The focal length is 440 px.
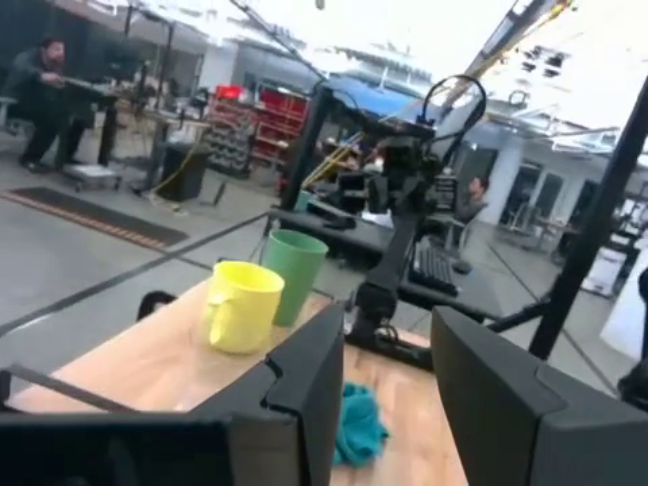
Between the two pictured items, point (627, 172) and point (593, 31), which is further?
point (593, 31)

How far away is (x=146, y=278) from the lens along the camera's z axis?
2.38 m

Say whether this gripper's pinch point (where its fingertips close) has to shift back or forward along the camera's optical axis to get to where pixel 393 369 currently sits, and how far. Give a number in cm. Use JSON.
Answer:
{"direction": "forward", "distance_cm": 66.9}

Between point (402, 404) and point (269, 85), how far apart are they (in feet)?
14.35

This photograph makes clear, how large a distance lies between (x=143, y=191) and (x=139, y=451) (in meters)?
3.84

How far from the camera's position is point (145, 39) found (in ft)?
13.85

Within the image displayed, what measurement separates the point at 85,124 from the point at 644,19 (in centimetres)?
530.4

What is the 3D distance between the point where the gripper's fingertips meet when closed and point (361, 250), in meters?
1.19

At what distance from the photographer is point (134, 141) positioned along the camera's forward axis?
424.1 cm

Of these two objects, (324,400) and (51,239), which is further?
(51,239)

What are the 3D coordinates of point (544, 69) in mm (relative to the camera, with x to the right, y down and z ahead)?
(2325, -1827, 4464)

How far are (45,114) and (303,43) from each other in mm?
2448

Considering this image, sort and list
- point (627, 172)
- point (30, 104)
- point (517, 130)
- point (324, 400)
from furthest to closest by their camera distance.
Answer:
1. point (517, 130)
2. point (30, 104)
3. point (627, 172)
4. point (324, 400)

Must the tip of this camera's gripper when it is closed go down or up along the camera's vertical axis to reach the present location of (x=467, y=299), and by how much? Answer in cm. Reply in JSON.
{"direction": "down", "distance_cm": 15.3}

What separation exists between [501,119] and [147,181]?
3.60 m

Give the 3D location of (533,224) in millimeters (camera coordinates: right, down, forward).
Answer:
(2187, -189, 4424)

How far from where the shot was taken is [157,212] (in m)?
3.26

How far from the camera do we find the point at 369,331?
870 millimetres

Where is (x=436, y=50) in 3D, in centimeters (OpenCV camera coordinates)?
(111.7, -190.2, 426.9)

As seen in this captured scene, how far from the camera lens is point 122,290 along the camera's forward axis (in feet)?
7.29

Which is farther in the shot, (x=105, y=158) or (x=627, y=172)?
(x=105, y=158)

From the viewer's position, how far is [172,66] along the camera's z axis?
4.43 meters

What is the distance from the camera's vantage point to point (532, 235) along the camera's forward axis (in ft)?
14.62

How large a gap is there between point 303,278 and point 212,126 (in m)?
4.34

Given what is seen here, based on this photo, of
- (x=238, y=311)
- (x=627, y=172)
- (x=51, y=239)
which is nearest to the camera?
(x=238, y=311)

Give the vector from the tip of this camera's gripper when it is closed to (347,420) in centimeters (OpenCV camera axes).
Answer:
(1.7, 22.6, 49.3)

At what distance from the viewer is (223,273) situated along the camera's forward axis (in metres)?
0.52
